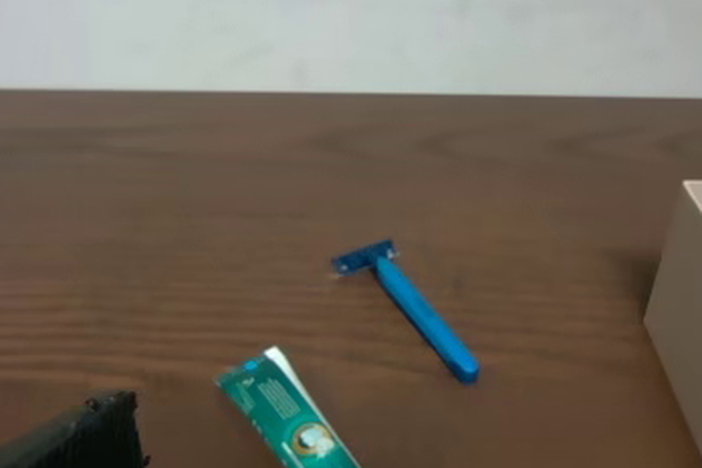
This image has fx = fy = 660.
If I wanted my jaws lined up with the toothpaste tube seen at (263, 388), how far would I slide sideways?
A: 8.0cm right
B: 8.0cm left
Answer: B
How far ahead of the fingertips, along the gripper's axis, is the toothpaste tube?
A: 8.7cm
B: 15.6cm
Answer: B
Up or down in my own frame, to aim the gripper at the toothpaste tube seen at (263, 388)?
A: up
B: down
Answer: B
